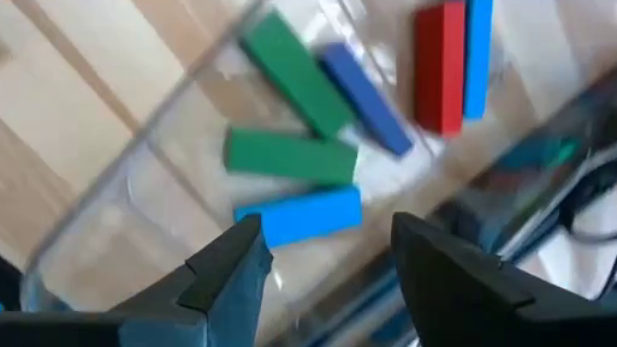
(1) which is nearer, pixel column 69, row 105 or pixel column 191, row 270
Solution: Pixel column 191, row 270.
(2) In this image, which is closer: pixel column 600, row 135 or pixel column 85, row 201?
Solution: Pixel column 85, row 201.
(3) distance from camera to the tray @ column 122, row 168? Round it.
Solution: 21 cm.
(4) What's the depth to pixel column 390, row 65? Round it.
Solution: 24 cm.
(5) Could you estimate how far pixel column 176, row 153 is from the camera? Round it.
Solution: 21 cm.
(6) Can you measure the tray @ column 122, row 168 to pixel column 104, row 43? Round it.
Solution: 6 cm.
